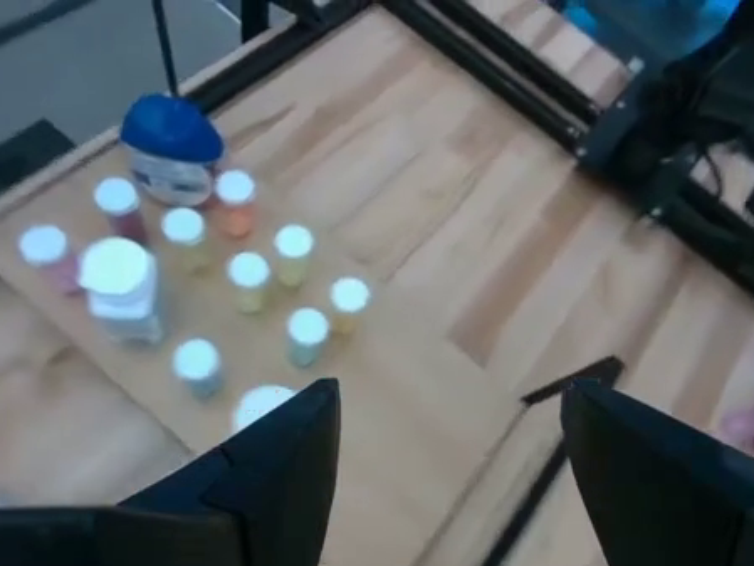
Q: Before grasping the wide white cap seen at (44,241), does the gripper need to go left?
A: yes
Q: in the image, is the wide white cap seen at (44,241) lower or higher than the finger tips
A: higher
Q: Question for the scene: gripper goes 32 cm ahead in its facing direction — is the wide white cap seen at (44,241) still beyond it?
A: no
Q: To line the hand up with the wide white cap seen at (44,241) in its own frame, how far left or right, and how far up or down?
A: 24.3 cm left; 2.3 cm down
